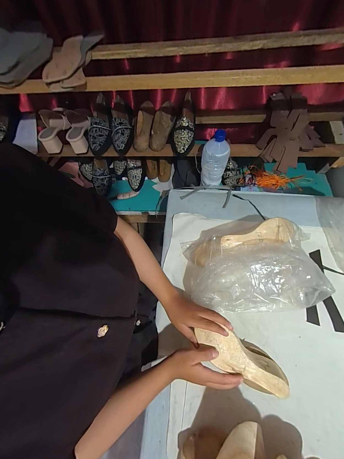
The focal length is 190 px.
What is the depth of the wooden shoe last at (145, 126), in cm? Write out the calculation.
Opposite edges: (147, 100), (139, 152)
Actual size parallel to the image plane: about 18.9 cm
Apparent size = sqrt((147 - 139)^2 + (152 - 100)^2) = 53 px
Distance from the camera = focal length * actual size / apparent size = 190 * 18.9 / 53 = 67.8 cm
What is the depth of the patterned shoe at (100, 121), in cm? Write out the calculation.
Opposite edges: (99, 93), (99, 156)
Actual size parallel to the image plane: about 23.7 cm
Apparent size = 156 - 93 = 63 px
Distance from the camera = focal length * actual size / apparent size = 190 * 23.7 / 63 = 71.5 cm
